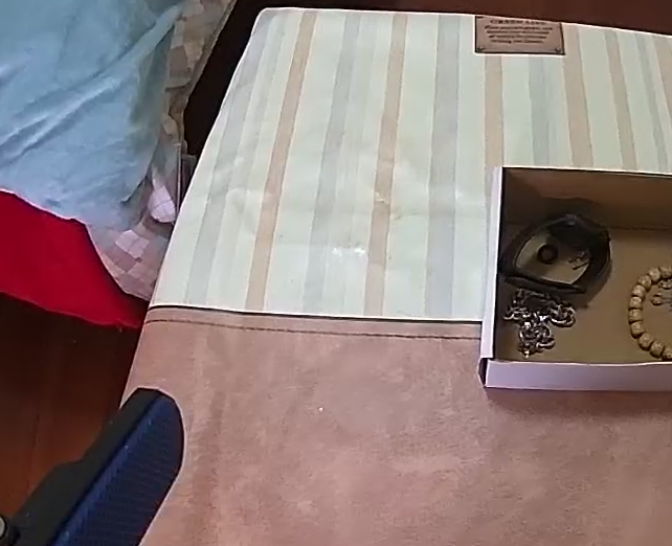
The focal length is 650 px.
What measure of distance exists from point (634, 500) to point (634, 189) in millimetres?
193

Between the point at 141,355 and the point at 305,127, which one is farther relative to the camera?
the point at 305,127

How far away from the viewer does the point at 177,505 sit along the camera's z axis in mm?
391

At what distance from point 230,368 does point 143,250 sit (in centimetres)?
20.6

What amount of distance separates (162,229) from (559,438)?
0.390 meters

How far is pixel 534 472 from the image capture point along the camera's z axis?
1.184ft

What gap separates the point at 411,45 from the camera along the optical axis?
50.5 centimetres

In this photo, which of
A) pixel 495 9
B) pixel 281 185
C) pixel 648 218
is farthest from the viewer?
pixel 495 9

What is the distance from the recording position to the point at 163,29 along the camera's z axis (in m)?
0.493

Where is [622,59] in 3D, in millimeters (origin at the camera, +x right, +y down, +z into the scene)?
(230, -173, 463)

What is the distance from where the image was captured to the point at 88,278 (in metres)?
0.632

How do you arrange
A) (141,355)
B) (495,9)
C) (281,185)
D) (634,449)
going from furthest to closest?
(495,9) → (281,185) → (141,355) → (634,449)

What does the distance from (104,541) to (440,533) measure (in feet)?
1.014

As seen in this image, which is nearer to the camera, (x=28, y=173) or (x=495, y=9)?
(x=28, y=173)

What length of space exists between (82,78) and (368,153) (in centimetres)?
22.5

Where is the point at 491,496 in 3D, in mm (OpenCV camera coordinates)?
(88, 136, 361)

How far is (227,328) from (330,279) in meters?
0.078

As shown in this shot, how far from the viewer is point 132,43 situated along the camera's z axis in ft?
1.516

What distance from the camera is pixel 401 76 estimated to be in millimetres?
493

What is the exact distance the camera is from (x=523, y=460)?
36.5 centimetres

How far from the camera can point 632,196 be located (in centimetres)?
36.7

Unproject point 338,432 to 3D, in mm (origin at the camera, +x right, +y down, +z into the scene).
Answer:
(0, 100, 394)
